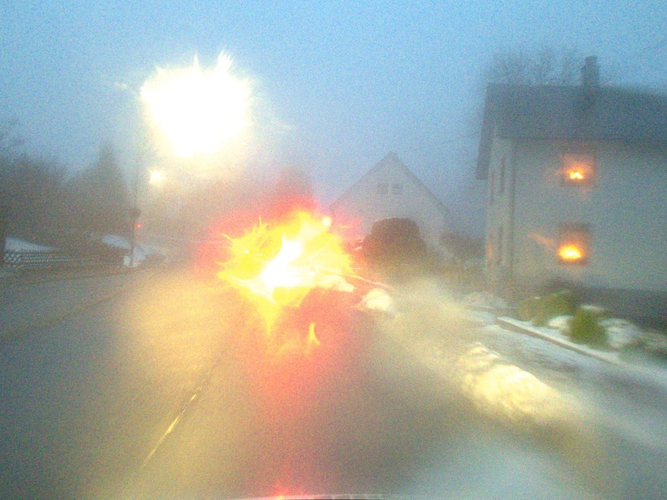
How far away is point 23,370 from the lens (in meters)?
7.83

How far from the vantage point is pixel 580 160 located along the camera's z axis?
24.8 meters

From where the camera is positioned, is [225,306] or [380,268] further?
[380,268]

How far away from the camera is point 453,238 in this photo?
45.9 meters

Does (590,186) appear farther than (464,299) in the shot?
Yes

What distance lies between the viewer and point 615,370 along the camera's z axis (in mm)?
8562

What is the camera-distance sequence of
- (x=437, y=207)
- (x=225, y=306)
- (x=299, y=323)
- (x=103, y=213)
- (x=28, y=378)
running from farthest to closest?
(x=437, y=207) → (x=103, y=213) → (x=225, y=306) → (x=299, y=323) → (x=28, y=378)

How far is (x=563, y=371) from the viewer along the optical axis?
857 cm

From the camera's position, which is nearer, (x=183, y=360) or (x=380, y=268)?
(x=183, y=360)

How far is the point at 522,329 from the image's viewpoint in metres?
12.6

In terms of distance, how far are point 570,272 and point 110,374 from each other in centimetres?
1980

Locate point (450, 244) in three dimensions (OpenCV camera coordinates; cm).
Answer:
(798, -36, 4572)

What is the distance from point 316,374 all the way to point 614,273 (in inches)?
748

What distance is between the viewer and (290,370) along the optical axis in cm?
847

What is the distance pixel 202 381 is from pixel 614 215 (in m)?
20.4

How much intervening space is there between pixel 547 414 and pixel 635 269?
66.8 feet

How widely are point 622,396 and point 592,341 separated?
3.23 meters

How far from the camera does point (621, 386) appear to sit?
7.58 meters

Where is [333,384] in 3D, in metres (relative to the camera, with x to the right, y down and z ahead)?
(0.00, 1.47, 7.73)

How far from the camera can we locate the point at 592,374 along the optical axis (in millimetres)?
8282

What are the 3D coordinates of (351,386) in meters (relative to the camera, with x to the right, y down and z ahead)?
(0.20, 1.48, 7.64)

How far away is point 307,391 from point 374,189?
1947 inches

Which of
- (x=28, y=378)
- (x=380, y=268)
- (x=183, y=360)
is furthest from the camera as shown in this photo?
(x=380, y=268)
